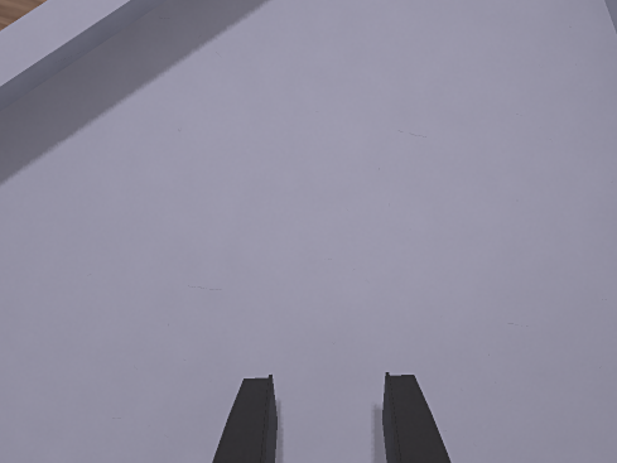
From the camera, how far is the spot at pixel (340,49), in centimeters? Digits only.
12.7
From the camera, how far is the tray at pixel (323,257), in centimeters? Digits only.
13.8
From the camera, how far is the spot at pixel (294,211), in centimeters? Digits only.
13.3
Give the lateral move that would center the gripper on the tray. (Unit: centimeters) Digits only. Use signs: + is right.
-0.1
